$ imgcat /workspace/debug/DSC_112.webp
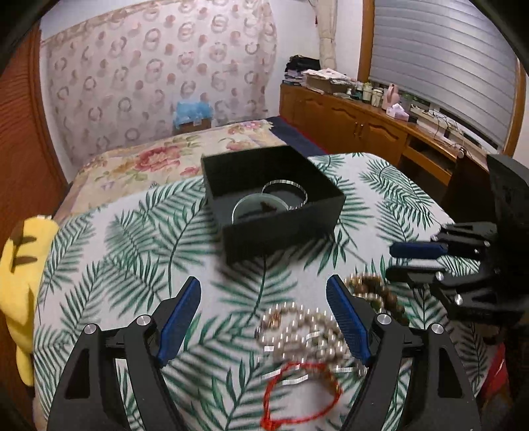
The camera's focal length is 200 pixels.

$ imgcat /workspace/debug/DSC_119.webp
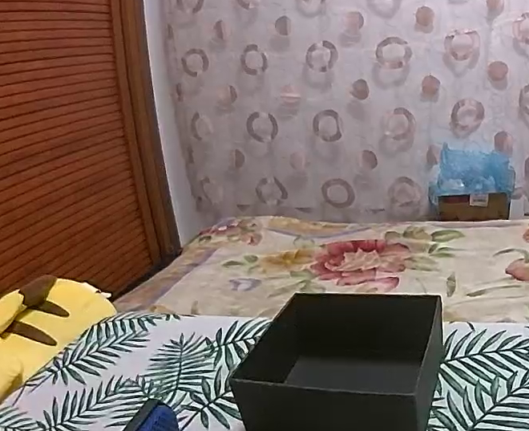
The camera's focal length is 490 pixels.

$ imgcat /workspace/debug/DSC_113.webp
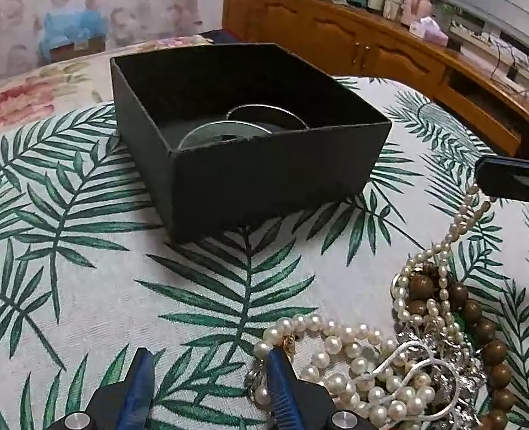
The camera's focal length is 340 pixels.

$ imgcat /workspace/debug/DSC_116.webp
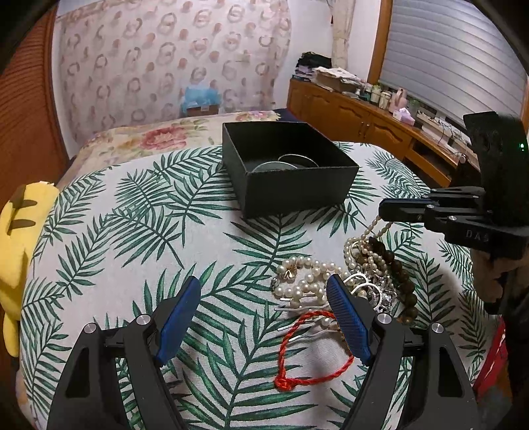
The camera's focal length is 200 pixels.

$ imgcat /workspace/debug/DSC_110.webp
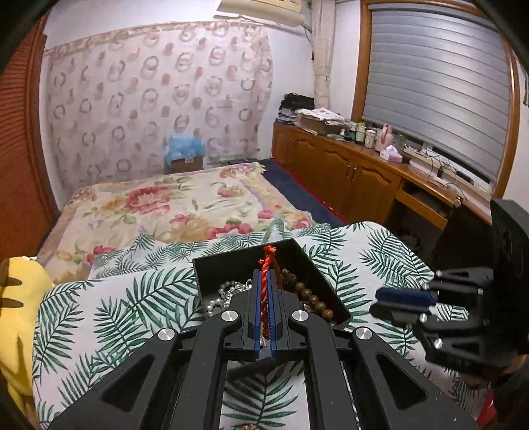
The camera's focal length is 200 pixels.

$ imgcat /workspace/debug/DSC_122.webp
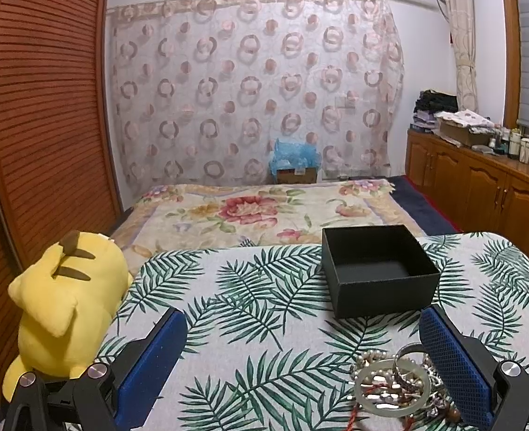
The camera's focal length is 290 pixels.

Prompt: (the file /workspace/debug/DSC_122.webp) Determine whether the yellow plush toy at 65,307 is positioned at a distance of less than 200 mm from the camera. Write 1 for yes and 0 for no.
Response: 0

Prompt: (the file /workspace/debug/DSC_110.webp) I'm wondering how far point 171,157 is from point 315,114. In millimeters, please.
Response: 1350 mm

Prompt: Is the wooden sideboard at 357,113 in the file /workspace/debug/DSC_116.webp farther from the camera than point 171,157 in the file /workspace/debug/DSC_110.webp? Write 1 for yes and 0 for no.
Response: 0

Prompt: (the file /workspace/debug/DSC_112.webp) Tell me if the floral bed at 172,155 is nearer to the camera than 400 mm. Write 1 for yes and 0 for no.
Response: 0

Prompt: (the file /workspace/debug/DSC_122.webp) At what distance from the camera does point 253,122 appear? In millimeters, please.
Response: 2119 mm

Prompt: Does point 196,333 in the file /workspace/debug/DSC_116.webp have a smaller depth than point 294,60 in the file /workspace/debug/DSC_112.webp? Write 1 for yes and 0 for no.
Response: 1

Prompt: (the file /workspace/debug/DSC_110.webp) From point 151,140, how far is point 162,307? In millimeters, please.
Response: 1877 mm

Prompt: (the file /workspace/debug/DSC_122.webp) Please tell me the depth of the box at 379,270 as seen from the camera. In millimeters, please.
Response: 391 mm

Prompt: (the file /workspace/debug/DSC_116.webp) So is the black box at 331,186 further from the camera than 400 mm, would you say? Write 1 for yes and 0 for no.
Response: 0

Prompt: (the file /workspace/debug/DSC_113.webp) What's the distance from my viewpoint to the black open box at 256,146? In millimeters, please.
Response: 138 mm

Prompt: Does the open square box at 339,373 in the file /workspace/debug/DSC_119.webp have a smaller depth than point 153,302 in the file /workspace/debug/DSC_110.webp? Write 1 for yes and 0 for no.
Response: 0

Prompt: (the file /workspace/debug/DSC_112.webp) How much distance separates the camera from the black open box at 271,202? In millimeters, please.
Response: 242 mm

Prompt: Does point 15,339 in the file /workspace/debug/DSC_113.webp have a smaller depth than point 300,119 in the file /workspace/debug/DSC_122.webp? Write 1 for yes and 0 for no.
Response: 1

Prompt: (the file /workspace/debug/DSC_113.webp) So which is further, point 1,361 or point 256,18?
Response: Point 256,18

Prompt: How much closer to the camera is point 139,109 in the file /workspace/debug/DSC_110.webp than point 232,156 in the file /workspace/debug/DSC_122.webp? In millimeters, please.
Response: 852 mm

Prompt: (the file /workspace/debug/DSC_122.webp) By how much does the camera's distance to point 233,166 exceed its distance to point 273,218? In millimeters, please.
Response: 999 mm

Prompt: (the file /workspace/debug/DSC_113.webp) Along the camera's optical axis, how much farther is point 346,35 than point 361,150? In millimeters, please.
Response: 1200 mm

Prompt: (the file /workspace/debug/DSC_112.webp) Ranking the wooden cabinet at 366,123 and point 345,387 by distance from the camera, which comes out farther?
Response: The wooden cabinet at 366,123

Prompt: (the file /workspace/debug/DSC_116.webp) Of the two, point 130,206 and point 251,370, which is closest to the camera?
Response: Point 251,370

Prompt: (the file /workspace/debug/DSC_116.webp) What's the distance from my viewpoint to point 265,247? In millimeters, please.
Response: 185 mm

